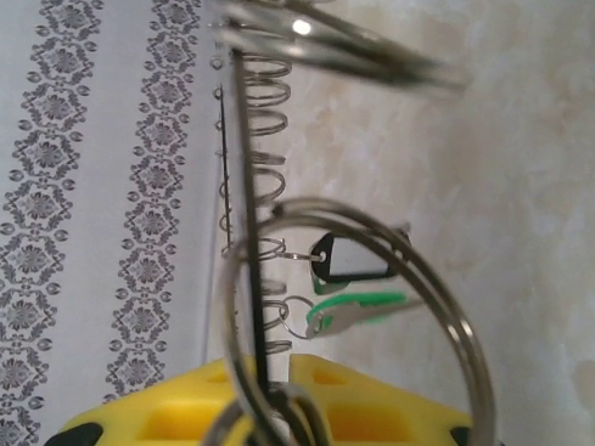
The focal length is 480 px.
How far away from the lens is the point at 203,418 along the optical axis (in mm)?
73

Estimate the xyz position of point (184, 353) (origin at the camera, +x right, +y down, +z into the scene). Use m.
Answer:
(-0.142, 0.163, 0.601)

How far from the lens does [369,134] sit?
16.02 inches

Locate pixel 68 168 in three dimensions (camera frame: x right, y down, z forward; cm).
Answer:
(-26.8, -6.4, 54.4)

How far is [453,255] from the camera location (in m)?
0.326

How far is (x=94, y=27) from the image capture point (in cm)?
57.8

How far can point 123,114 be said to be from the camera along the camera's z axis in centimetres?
59.0

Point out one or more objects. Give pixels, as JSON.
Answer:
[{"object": "black tag", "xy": [349, 259]}, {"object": "small green key", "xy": [361, 308]}]

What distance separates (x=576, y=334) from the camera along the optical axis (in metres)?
0.261

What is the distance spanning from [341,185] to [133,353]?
0.331 metres

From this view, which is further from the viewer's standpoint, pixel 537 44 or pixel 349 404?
pixel 537 44

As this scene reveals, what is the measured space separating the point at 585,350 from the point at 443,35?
0.768 feet

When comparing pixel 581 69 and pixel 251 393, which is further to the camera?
pixel 581 69

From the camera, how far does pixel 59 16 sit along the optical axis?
1.816 ft

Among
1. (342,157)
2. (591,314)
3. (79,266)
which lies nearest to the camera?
(591,314)

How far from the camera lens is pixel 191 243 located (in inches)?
24.58

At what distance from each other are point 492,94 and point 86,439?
0.323m

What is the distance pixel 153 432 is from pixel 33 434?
538mm
